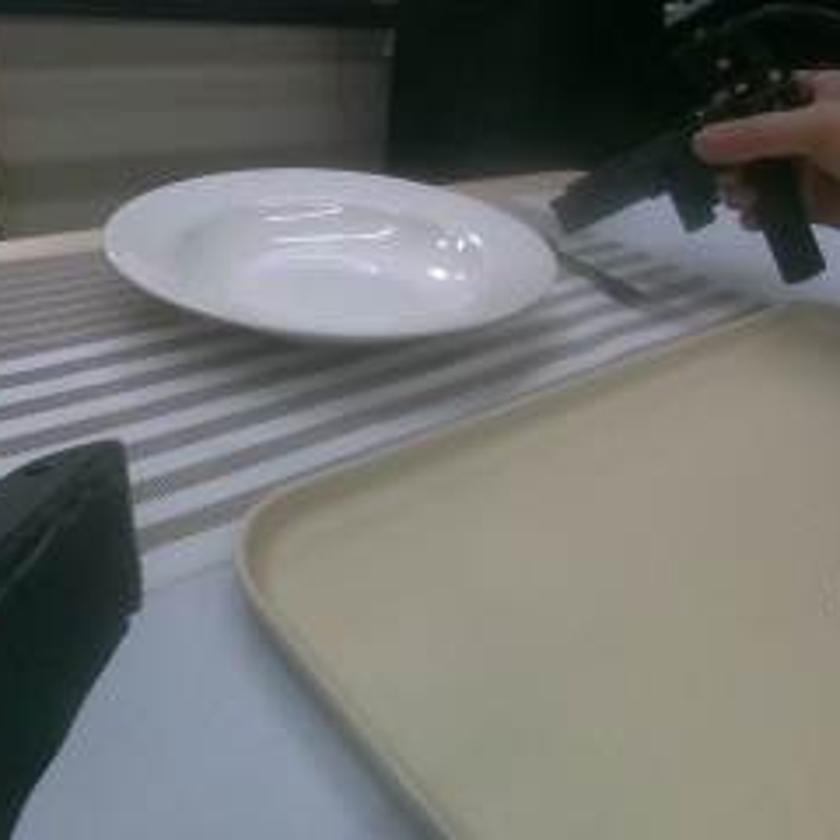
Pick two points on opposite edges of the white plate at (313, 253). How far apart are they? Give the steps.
Actual size ~ 20.7 cm
Edges: (110, 255), (551, 255)
Size in the image = 551 - 110 = 441 px
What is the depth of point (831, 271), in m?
0.51
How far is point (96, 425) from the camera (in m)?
0.28
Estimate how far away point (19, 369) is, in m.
0.30
